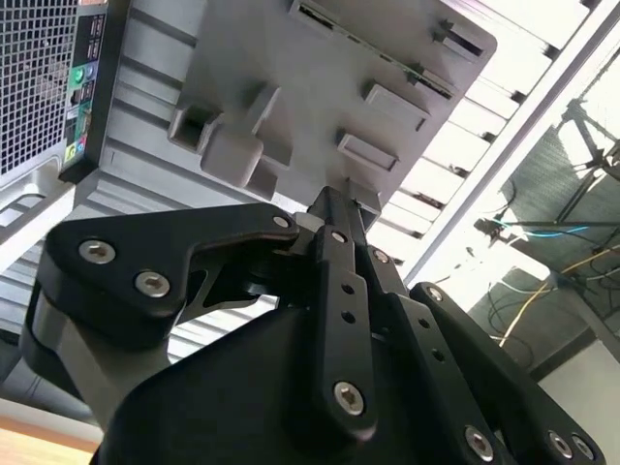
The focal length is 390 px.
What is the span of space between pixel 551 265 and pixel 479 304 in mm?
300

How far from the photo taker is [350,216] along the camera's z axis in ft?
0.513

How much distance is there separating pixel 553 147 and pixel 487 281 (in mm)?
534

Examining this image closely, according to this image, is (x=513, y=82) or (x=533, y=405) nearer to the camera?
(x=533, y=405)

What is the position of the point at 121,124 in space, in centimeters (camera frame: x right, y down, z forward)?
(-17.5, -9.8, 35.6)

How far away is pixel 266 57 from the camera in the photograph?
1.037 feet

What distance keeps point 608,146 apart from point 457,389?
4.770 feet

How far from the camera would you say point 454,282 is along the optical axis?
4.856 ft

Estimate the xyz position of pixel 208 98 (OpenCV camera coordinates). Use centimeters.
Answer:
(-8.8, -11.5, 33.6)

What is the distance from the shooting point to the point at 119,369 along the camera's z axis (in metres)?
0.068

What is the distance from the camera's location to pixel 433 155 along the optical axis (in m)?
0.361

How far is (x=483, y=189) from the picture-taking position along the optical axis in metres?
0.379

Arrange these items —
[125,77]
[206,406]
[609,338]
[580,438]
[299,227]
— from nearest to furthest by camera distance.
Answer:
1. [206,406]
2. [580,438]
3. [299,227]
4. [125,77]
5. [609,338]

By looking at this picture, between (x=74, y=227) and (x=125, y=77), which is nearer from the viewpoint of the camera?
(x=74, y=227)

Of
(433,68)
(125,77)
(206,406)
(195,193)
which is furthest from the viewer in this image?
(195,193)

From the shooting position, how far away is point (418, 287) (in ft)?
0.402

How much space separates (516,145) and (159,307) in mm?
372

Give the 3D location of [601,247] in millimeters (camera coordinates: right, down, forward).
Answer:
(1023, 63, 1327)

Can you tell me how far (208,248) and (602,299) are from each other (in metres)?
1.778

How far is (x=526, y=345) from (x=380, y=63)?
1.696 m

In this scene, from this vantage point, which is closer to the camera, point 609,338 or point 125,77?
point 125,77

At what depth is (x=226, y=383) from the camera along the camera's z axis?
0.066 meters

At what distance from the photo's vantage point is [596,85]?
1.093 meters
